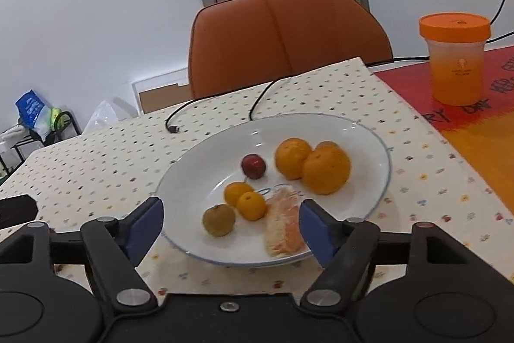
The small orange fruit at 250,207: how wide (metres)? Something like 0.02 metres.
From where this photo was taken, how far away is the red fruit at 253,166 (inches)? It's 13 inches away.
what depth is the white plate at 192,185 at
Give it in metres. The depth is 0.32 metres.
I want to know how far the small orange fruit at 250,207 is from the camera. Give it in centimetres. It's roughly 26 centimetres from the lens.
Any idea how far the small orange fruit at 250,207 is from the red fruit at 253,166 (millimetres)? Around 63 millimetres.
